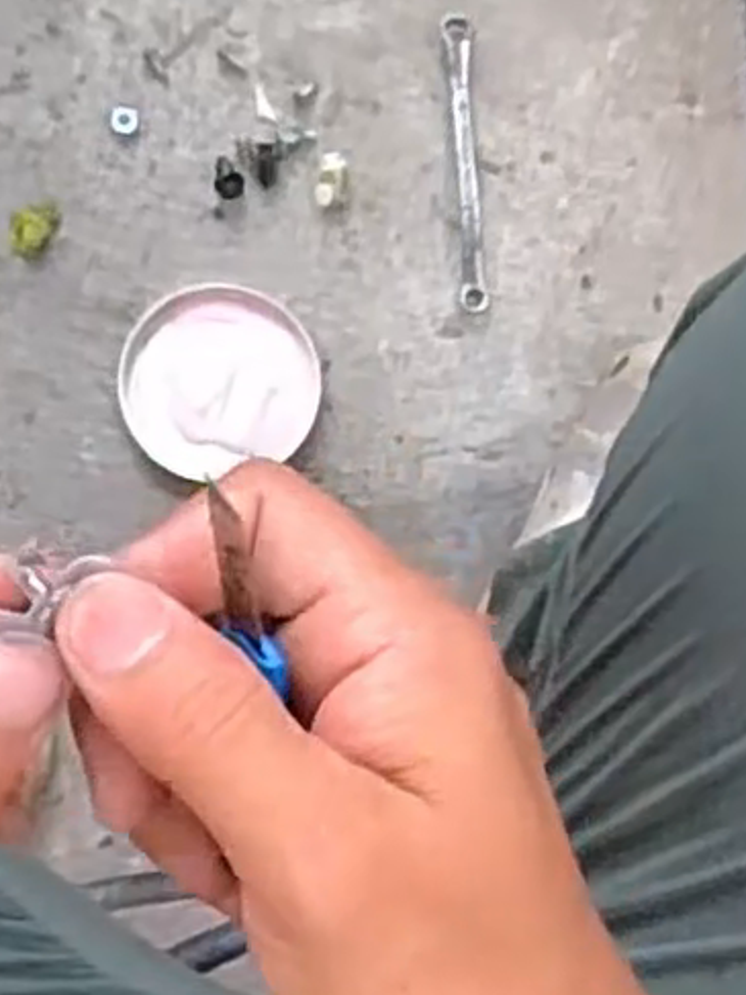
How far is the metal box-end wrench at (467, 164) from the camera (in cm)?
73.2
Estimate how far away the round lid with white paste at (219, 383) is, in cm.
72.1
